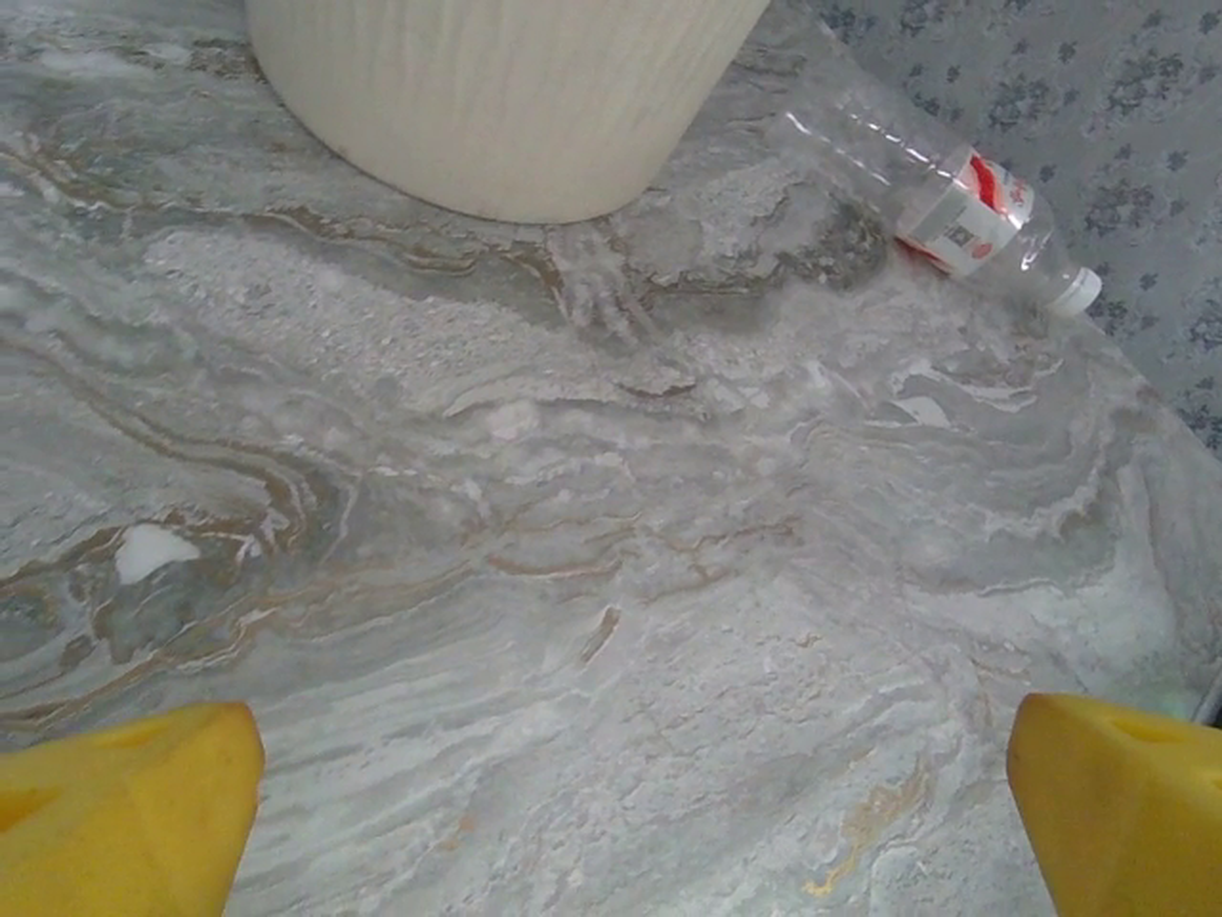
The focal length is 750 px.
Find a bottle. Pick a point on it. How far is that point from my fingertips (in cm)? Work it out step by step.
Where the fingertips would meet: pixel (630, 741), depth ~ 9.3 cm
Bottle: pixel (846, 128), depth ~ 45.2 cm
Forward = object depth - fingertip depth = 45.2 - 9.3 = 35.9 cm
Right of the fingertips ~ 13.6 cm
Down from the fingertips ~ -23.6 cm
Distance = sqrt(forward**2 + right**2 + down**2) = sqrt(35.9**2 + 13.6**2 + (-23.6)**2) = 45.1 cm
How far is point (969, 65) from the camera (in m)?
0.612
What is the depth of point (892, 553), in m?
0.348
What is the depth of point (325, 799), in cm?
21.5
